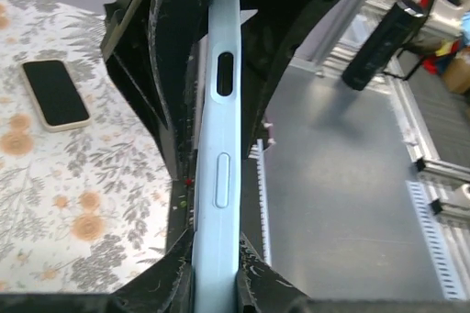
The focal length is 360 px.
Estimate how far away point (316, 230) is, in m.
0.606
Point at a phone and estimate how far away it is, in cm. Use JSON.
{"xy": [61, 106], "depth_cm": 56.8}
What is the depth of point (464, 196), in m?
0.766
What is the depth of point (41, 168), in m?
0.513
